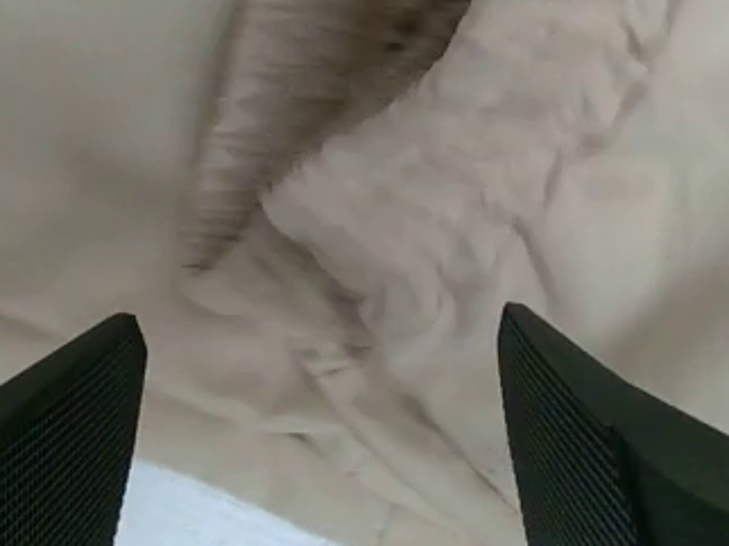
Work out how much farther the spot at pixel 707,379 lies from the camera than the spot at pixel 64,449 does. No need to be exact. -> 86 millimetres.
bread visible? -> No.
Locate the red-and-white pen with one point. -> No red-and-white pen in this image.
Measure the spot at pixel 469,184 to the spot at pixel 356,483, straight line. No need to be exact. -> 102 millimetres.
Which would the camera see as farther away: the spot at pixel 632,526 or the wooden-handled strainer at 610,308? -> No wooden-handled strainer in this image.
